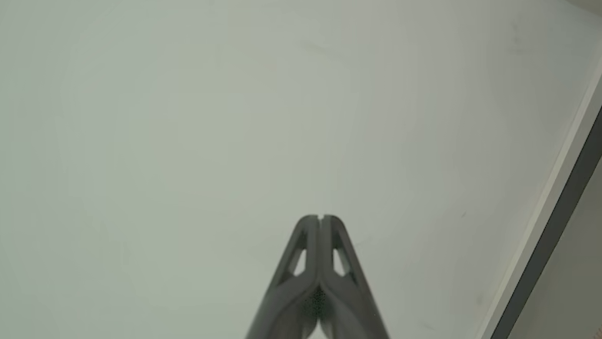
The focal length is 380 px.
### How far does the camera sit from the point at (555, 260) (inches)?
Its depth is about 25.8 inches.

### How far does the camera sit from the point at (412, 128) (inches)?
Its depth is about 22.3 inches.

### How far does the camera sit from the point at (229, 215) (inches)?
Its depth is about 25.1 inches.

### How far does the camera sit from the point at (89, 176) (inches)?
Its depth is about 23.9 inches.

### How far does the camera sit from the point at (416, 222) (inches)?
Its depth is about 25.2 inches.

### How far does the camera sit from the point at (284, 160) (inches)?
Its depth is about 23.3 inches.

